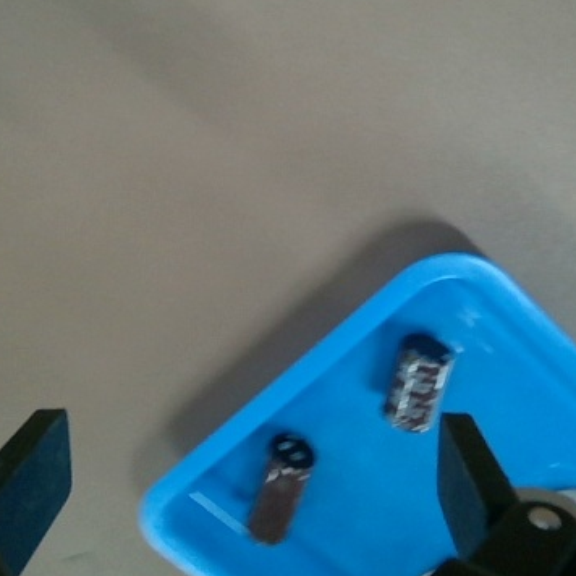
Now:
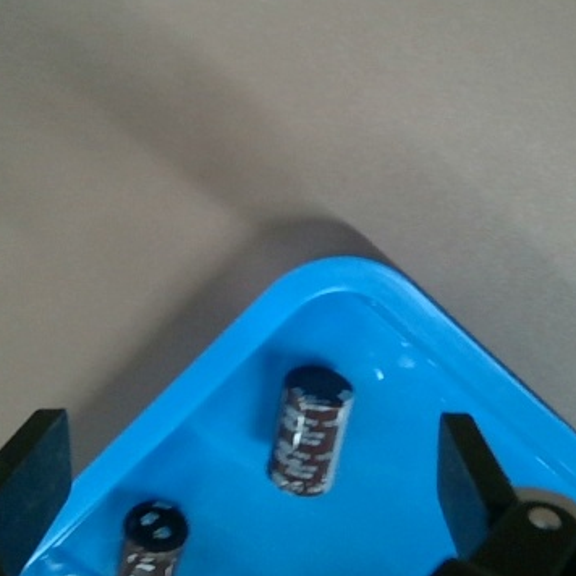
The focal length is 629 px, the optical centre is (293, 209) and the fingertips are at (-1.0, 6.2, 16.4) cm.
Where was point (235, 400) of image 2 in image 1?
[359, 360]
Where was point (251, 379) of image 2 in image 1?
[373, 343]
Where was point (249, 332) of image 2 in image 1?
[376, 310]
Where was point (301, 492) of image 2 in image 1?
[409, 429]
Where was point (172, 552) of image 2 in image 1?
[305, 470]
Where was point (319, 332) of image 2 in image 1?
[431, 308]
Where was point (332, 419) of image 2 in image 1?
[437, 374]
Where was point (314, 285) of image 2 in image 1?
[430, 274]
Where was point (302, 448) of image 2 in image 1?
[413, 395]
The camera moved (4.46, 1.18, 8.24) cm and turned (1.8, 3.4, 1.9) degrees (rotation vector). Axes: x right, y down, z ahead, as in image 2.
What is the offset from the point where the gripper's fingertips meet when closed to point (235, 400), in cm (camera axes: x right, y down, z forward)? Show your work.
Same point in image 1: (359, 360)
Lens distortion: small
With the camera's turn undone = (359, 360) rotated by (-1.8, -3.4, -1.9) degrees = (327, 379)
Parallax in x = 327 - 235 = 92 px
Pixels from centre = 327 - 293 = 34 px
Depth = (focal length * move right - pixels from centre * move ahead) / parallax = (629 * 4.46 - 34 * 8.24) / 92 = (2805.34 - 280.16) / 92 = 2525.18 / 92 = 27.4 cm
Right of the camera = (x - centre x) * depth / focal length = (235 - 293) * 27.4 / 629 = -2.5 cm
Down from the camera = (y - centre y) * depth / focal length = (400 - 209) * 27.4 / 629 = 8.3 cm
From the fingertips = (right, down, depth) - fingertips = (-2.5, 8.3, 27.4) - (-1.0, 6.2, 16.4) = (-1.5, 2.1, 11.0) cm
Would the fingertips close on that exact spot? no
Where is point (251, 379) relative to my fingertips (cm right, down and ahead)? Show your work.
Same point in image 1: (373, 343)
Lens distortion: small
With the camera's turn undone = (373, 343) rotated by (-1.8, -3.4, -1.9) degrees = (340, 361)
Parallax in x = 340 - 251 = 89 px
Pixels from centre = 340 - 293 = 47 px
Depth = (focal length * move right - pixels from centre * move ahead) / parallax = (629 * 4.46 - 47 * 8.24) / 89 = (2805.34 - 387.28) / 89 = 2418.06 / 89 = 27.2 cm
Right of the camera = (x - centre x) * depth / focal length = (251 - 293) * 27.2 / 629 = -1.8 cm
Down from the camera = (y - centre y) * depth / focal length = (379 - 209) * 27.2 / 629 = 7.4 cm
From the fingertips = (right, down, depth) - fingertips = (-1.8, 7.4, 27.2) - (-1.0, 6.2, 16.4) = (-0.8, 1.2, 10.8) cm
Would the fingertips close on that exact spot? no
